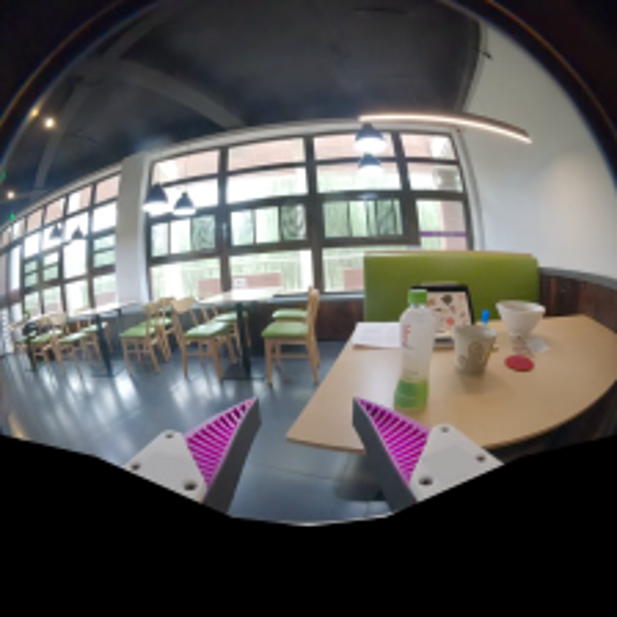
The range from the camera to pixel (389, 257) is 54 inches.
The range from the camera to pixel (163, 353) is 104 inches.
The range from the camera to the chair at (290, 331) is 82 inches.
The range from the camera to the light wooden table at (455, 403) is 13 inches.
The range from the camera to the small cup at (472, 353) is 16 inches.
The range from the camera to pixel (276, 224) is 128 inches.
